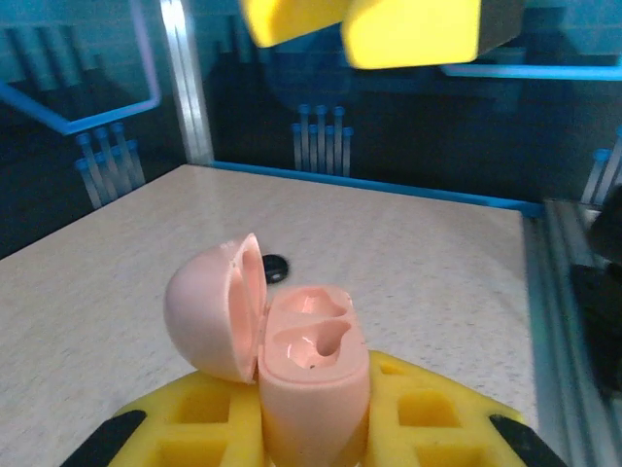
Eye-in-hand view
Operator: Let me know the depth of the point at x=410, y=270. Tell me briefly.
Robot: Maybe 19.5 in.
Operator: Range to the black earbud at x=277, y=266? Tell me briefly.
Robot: About 19.0 in.
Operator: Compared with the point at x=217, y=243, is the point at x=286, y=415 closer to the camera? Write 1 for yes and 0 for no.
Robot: 1
